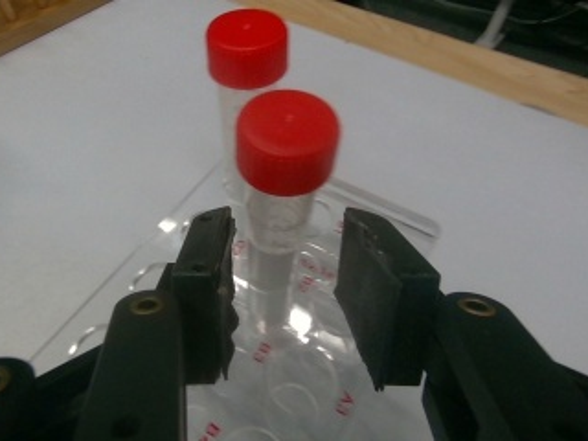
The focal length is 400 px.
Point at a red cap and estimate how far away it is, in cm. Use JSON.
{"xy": [247, 37], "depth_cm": 9.5}
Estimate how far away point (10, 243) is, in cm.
21.4
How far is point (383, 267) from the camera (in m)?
0.08
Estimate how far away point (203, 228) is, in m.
0.09
